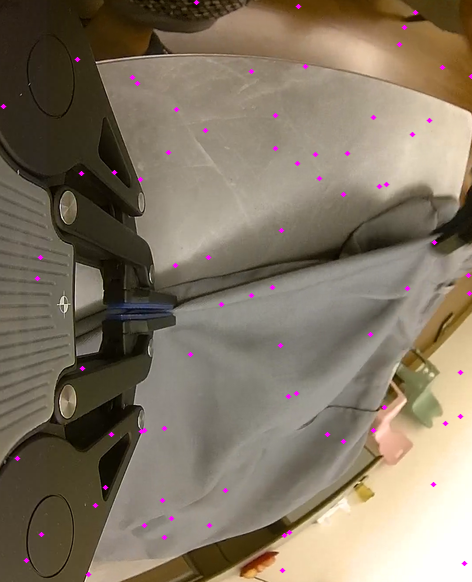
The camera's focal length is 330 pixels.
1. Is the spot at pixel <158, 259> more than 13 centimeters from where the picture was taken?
Yes
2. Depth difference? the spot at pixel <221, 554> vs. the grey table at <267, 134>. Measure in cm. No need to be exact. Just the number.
114
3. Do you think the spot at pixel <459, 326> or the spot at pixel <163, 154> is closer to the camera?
spot at pixel <163, 154>
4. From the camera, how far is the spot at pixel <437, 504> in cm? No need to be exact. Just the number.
150
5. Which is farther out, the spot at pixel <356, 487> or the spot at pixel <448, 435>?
spot at pixel <448, 435>
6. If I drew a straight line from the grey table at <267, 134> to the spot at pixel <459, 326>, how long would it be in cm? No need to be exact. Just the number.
363
